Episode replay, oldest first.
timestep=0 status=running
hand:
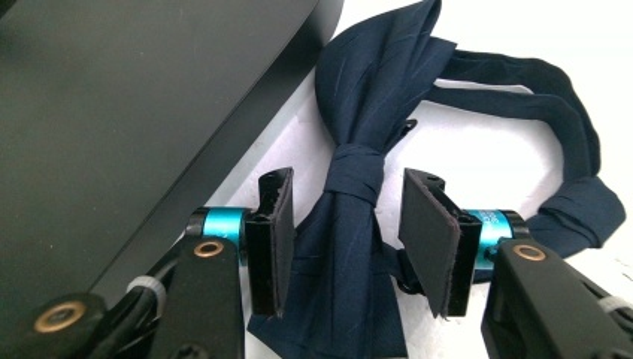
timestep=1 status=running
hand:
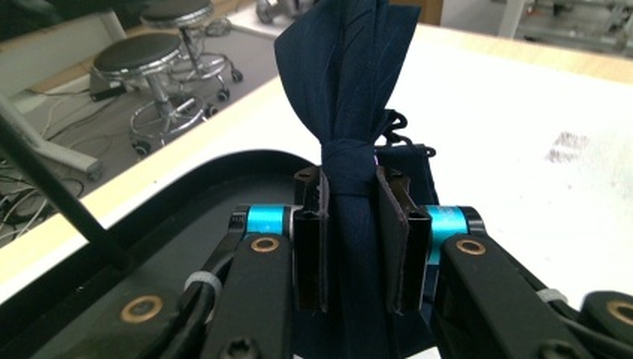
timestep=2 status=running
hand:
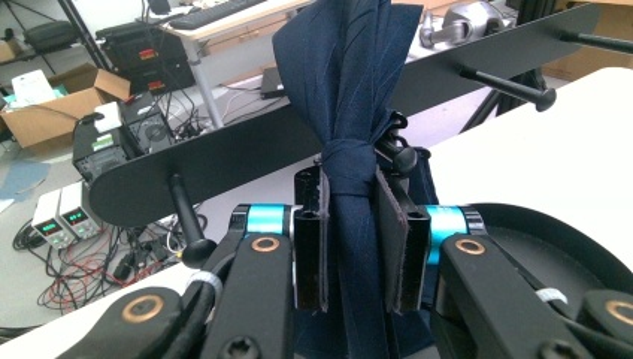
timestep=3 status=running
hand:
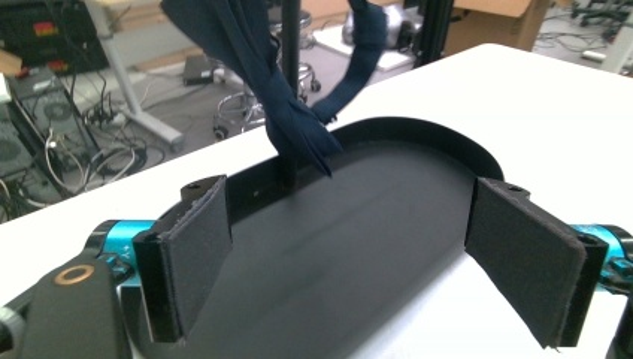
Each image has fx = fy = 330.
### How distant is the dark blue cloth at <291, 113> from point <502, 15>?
Around 1.956 m, point to point.

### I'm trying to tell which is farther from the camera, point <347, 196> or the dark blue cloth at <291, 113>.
My answer is point <347, 196>.

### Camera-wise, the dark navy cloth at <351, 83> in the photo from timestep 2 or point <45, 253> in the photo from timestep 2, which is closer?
The dark navy cloth at <351, 83> in the photo from timestep 2 is the nearer one.

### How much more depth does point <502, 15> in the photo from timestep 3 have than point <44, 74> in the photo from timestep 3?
Approximately 0.367 m.

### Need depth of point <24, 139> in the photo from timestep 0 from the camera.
It's roughly 0.137 m from the lens.

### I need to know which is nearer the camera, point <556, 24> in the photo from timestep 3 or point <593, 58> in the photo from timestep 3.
Point <593, 58> in the photo from timestep 3, by the look of it.

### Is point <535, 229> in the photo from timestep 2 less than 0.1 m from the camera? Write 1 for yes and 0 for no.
0

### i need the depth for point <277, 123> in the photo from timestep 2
0.116 m.

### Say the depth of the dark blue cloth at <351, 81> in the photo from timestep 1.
It's 0.090 m away.

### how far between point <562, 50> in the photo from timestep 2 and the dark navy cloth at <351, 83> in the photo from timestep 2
Approximately 0.149 m.

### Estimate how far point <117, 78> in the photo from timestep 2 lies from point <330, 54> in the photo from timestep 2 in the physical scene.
They're about 2.559 m apart.

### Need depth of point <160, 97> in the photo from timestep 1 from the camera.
It's 1.359 m away.

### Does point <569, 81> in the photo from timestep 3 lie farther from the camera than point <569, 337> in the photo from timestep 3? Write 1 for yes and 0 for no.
1

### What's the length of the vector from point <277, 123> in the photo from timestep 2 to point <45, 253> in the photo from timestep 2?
roughly 1.688 m

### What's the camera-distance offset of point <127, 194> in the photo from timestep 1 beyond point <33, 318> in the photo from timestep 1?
The gap is 0.112 m.

